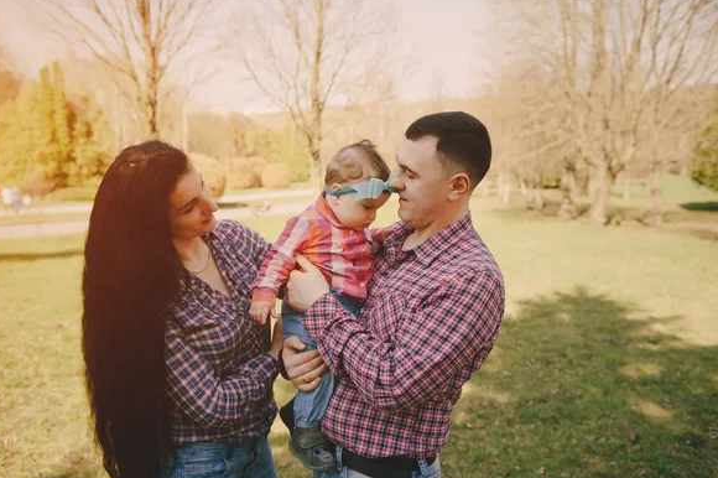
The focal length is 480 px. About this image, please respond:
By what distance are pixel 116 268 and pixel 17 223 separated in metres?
18.1

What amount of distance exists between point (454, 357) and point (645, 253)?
14.5 meters

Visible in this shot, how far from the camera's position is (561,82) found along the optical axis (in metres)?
20.3

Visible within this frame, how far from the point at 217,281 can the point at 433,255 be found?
93 cm

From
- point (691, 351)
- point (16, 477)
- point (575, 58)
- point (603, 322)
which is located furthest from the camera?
point (575, 58)

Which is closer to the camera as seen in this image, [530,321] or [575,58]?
[530,321]

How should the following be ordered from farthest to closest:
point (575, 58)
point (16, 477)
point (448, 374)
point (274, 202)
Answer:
point (274, 202)
point (575, 58)
point (16, 477)
point (448, 374)

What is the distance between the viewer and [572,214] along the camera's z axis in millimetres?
22918

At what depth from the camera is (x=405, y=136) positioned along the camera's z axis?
2.05 metres

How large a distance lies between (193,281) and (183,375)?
36 centimetres

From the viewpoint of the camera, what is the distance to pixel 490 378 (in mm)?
5978

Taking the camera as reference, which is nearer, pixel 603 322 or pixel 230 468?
pixel 230 468

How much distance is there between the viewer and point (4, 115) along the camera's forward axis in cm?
2309

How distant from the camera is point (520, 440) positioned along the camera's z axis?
15.1 ft

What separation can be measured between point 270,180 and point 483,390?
37.4 metres

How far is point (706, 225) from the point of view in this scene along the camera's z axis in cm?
1944

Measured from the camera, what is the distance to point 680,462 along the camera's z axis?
4239 millimetres

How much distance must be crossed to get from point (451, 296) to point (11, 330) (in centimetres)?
765

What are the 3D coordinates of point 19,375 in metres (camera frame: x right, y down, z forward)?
(-3.95, 1.59, 5.61)

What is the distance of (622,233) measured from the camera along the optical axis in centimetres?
1762

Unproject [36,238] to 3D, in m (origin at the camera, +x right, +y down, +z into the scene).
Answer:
(-9.32, -0.02, 13.95)

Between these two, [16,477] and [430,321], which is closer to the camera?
[430,321]

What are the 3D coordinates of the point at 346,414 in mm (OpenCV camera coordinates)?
(-51, 682, 1881)
